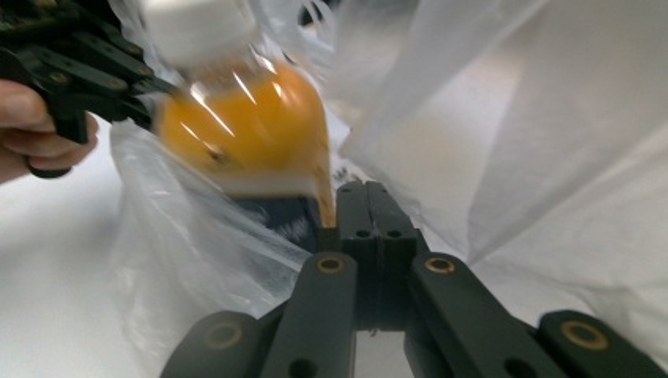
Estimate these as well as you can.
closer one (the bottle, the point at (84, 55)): the bottle
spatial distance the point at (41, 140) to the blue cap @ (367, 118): blue cap not visible
